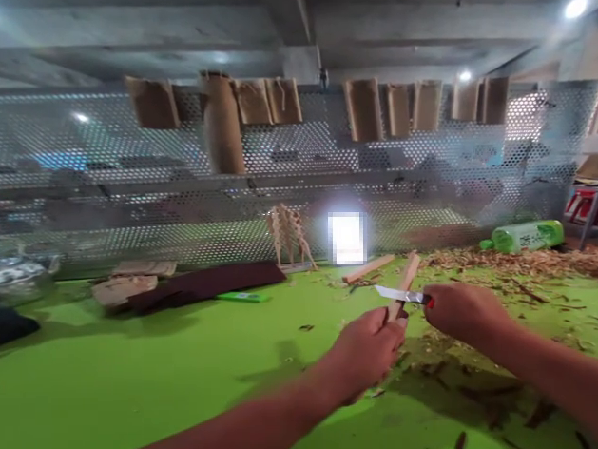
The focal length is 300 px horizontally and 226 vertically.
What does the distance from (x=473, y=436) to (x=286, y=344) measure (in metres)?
0.277

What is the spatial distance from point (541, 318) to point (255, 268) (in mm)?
613

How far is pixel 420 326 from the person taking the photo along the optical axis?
409mm

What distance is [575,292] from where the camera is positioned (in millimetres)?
430

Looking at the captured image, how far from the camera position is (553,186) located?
65.9 centimetres

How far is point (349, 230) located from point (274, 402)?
553mm

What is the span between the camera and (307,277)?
68.7cm

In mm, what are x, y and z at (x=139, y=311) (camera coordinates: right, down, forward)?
(-281, 214, 616)

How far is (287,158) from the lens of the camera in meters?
6.532

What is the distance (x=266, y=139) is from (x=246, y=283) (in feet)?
21.345

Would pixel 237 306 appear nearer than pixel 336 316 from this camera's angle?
No

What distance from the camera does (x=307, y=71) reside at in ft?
14.558

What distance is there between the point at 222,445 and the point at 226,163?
579 millimetres

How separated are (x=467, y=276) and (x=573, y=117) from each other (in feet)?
1.804

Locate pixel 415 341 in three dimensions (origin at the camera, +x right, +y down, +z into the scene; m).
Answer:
(0.162, 0.219, 0.377)

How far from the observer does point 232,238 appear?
1.415 meters

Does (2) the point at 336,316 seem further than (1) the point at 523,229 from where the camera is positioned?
No

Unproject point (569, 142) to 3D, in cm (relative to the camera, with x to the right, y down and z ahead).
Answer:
(63.8, -26.6, 62.4)

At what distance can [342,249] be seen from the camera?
73.3cm

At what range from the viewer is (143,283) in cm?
75.3
